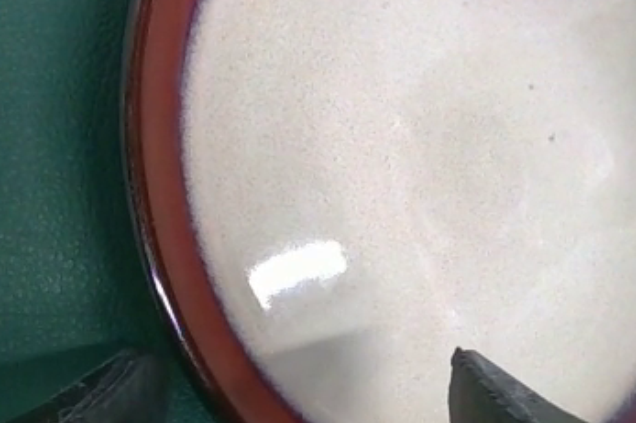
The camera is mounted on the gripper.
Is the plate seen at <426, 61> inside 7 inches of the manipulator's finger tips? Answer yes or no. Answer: Yes
